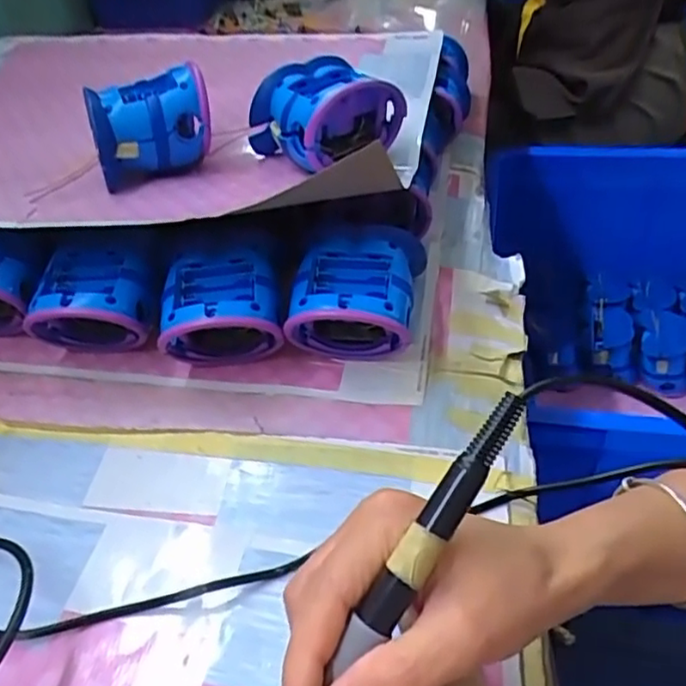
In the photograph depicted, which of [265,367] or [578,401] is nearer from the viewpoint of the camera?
[265,367]

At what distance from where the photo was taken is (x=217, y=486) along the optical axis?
381mm

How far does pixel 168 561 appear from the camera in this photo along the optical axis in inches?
13.79

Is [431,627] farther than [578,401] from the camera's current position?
No

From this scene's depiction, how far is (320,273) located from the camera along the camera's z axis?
432 mm

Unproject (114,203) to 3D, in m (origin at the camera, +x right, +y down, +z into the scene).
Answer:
(-0.155, -0.095, 0.442)

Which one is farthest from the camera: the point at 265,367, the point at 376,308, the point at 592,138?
the point at 592,138

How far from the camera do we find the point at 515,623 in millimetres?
227

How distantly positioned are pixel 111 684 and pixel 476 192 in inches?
17.92

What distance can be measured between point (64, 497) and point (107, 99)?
26.8 cm

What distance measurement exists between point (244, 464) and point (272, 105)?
25.7cm

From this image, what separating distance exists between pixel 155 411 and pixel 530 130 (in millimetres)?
738

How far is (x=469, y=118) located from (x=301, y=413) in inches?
15.68

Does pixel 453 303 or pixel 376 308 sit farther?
pixel 453 303

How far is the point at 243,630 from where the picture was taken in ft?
1.05

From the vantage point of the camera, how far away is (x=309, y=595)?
23.3cm

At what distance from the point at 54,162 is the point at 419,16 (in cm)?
68.9

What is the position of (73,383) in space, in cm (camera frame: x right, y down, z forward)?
(-19.0, 2.9, 45.9)

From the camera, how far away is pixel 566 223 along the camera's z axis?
2.897 feet

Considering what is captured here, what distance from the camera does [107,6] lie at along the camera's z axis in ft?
3.05

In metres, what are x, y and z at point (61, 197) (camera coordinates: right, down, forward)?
(-0.197, -0.102, 0.456)

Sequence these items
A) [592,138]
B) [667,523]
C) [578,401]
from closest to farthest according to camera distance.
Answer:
[667,523], [578,401], [592,138]

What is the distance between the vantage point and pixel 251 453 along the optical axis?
395 millimetres
